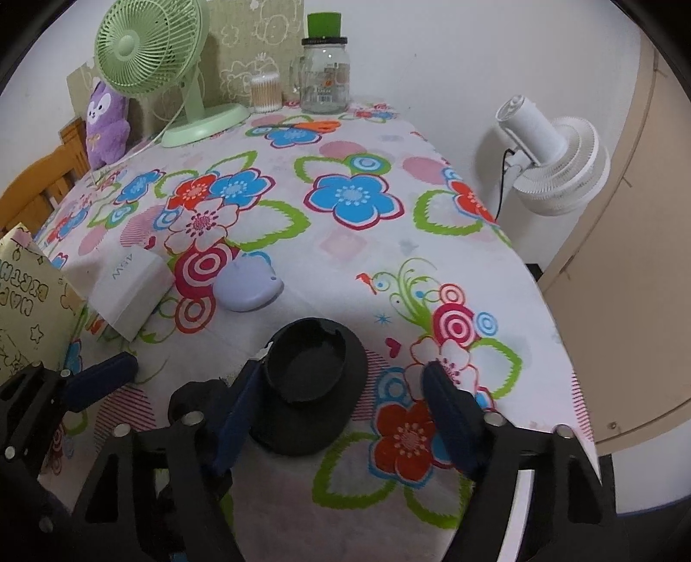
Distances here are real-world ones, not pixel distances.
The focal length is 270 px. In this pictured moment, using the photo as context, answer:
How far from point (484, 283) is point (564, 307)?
1.155 meters

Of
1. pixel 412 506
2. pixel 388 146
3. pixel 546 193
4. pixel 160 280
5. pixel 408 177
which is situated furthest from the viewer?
pixel 546 193

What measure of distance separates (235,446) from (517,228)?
106.9 cm

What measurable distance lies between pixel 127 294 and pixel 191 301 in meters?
0.045

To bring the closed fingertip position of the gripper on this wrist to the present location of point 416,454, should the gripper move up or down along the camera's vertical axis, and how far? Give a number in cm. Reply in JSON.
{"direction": "down", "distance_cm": 3.6}

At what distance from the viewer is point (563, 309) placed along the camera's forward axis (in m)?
0.893

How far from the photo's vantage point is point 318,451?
104 millimetres

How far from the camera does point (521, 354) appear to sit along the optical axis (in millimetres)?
131

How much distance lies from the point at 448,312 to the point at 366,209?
104mm

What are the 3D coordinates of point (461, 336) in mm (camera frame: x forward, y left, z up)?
(138, -67, -23)

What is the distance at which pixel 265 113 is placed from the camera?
382 mm

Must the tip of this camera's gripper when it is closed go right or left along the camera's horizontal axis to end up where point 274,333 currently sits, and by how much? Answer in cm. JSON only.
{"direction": "left", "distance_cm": 3.8}

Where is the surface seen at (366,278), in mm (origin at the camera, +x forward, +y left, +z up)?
(161, -14, 11)

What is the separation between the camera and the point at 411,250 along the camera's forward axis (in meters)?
0.176

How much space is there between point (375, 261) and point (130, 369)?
16.7cm

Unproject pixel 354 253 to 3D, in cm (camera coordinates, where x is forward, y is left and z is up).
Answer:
(17.3, -0.7, 2.7)

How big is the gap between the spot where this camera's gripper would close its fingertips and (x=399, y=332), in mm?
35

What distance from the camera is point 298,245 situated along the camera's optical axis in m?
0.177

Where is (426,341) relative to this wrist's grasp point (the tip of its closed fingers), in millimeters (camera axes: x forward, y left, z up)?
(7, -43, 12)

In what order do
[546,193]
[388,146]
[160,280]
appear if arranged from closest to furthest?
[160,280]
[388,146]
[546,193]

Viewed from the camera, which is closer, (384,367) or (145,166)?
(384,367)

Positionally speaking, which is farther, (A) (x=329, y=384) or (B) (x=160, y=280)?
(B) (x=160, y=280)

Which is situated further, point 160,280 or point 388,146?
point 388,146

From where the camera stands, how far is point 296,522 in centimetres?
8.4

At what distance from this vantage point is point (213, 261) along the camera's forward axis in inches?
6.68

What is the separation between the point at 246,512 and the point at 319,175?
259mm

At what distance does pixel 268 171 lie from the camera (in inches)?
9.47
